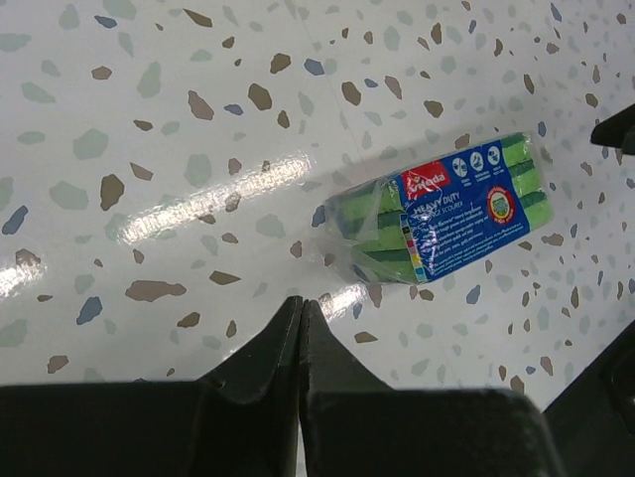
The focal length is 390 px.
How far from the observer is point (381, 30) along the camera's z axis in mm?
303

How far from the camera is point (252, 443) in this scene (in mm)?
50

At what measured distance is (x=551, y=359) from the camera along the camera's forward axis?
0.343m

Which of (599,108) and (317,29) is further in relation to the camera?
(599,108)

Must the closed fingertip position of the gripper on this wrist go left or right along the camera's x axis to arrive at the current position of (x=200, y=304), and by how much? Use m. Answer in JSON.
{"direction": "left", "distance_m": 0.064}

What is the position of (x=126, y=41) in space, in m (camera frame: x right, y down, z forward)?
(-0.116, -0.117, 0.224)

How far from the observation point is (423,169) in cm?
21.1

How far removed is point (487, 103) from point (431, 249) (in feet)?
0.681

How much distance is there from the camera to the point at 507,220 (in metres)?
0.236

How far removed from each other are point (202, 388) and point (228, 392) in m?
0.035

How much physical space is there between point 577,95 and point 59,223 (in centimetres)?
47.5

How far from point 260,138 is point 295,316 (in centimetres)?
16.4

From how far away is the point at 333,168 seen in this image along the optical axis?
272 millimetres

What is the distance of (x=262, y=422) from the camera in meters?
0.046

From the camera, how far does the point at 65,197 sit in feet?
0.668

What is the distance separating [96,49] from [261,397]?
0.780 ft

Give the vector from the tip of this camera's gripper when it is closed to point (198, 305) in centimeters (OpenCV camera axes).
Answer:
(-6.5, 1.3, 7.7)

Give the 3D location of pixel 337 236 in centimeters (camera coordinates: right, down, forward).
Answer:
(1.0, -0.4, 26.5)

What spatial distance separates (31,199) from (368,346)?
0.712 feet

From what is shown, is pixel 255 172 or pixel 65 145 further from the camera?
pixel 255 172

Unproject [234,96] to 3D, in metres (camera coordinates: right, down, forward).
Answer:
(-0.057, -0.093, 0.248)

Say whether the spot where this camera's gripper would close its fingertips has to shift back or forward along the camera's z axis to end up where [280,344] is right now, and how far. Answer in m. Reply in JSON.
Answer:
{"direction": "back", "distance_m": 0.052}

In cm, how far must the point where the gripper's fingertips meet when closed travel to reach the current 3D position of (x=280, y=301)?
10.1

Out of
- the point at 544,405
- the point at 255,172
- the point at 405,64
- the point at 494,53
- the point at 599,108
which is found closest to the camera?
the point at 255,172

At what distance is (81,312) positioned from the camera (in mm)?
201

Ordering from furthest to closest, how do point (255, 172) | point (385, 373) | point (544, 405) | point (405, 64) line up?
1. point (544, 405)
2. point (405, 64)
3. point (385, 373)
4. point (255, 172)
